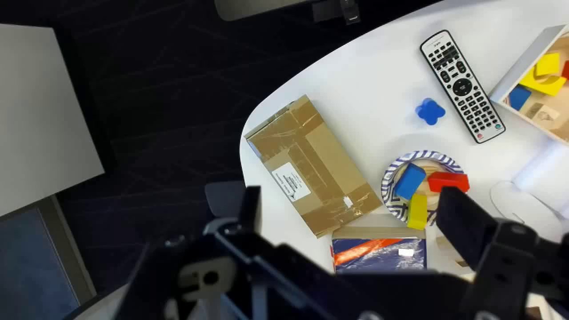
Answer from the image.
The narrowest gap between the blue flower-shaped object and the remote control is 20mm.
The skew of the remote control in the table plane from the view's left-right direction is 54°.
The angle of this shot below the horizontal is 67°.
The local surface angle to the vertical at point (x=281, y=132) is 82°.
